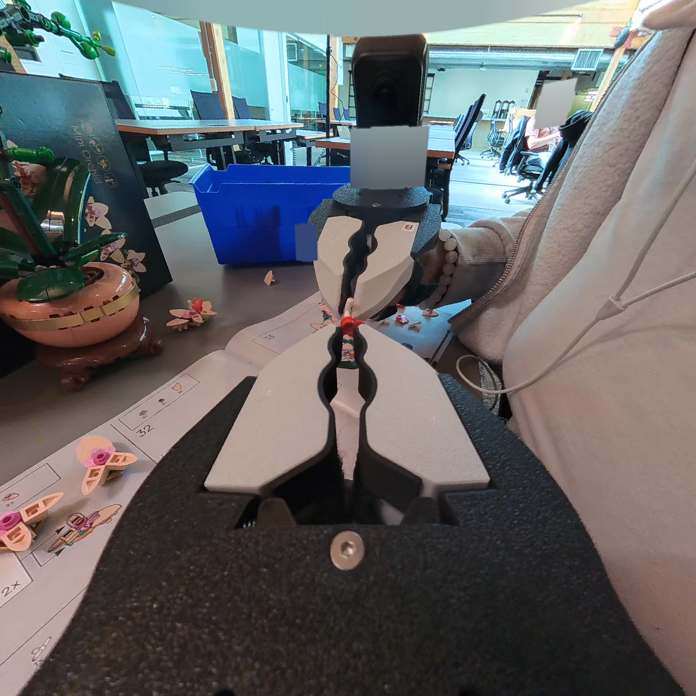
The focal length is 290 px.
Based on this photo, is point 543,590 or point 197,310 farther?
point 197,310

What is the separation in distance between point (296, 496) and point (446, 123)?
644.3 cm

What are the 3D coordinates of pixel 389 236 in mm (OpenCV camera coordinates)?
(26, -71, 185)

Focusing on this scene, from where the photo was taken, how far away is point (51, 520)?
6.13 inches

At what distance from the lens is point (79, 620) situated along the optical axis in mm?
46

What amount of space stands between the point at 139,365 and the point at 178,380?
4.4cm

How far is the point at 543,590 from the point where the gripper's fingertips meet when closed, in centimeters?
11.4

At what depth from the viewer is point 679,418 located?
103mm

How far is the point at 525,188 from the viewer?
12.211ft

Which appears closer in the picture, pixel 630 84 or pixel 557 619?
pixel 557 619

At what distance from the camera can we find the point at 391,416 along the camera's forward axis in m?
0.081

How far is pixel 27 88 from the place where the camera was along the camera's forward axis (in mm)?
214

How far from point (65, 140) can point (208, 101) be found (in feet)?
13.169

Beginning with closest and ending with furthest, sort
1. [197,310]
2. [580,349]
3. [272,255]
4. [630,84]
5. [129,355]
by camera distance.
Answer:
[580,349]
[630,84]
[129,355]
[197,310]
[272,255]

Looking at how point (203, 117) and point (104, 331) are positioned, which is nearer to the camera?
point (104, 331)

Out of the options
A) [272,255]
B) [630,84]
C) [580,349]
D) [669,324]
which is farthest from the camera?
[272,255]

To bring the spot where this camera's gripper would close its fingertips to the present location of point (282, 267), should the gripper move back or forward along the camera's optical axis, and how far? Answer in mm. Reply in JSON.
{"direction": "forward", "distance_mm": 288}

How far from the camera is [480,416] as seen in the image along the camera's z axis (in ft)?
0.263

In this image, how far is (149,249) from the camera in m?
0.334

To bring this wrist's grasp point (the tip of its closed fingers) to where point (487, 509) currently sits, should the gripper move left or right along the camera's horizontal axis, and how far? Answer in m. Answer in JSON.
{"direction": "right", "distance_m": 0.028}

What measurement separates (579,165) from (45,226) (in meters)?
0.385

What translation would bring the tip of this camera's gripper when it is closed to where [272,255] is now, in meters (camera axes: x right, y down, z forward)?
(-0.109, -0.125, 0.276)

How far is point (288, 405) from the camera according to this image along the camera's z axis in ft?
0.277

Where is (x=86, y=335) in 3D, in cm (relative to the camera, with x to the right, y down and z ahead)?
(-19.1, -0.9, 21.3)

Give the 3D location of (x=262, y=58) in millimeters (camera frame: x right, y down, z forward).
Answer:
(-1415, -4784, 4820)

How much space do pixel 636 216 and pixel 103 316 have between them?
13.12 inches

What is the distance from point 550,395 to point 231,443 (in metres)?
0.164
